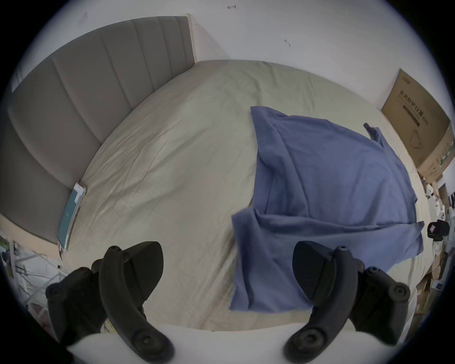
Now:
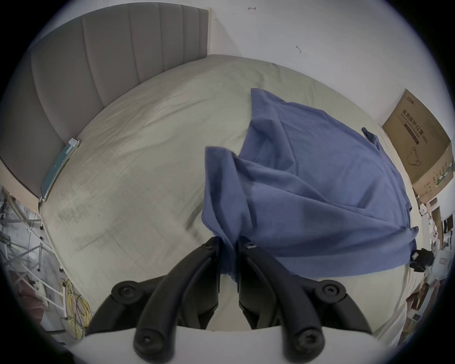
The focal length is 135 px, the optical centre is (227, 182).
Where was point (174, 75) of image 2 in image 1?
[166, 96]
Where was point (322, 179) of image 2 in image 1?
[330, 205]
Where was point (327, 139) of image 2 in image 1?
[333, 154]
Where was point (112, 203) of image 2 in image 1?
hidden
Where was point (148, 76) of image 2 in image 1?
[139, 100]
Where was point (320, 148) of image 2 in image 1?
[326, 168]
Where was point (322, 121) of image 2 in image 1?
[326, 132]
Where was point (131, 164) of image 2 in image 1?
[148, 218]
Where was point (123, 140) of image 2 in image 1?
[132, 190]
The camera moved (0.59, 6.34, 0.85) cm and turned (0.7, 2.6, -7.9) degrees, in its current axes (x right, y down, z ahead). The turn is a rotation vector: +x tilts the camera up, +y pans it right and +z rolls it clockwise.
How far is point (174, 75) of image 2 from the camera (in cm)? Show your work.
In image 1: (166, 96)
Lens distortion: too large to triangulate
Estimated depth ≈ 35.0 cm
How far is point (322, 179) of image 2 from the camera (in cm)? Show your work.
In image 1: (330, 205)
Lens distortion: too large to triangulate
Estimated depth ≈ 16.7 cm
